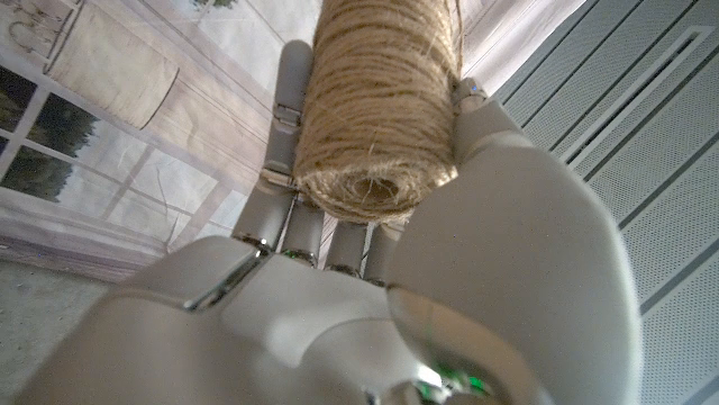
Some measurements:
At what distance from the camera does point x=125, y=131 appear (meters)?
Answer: 0.393 m
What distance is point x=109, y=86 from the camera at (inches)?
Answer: 14.1 in
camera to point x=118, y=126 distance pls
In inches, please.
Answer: 15.2 in
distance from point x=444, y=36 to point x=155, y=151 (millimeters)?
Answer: 508 mm
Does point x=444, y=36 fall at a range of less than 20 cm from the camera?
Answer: Yep
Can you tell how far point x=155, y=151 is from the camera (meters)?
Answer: 0.425 m
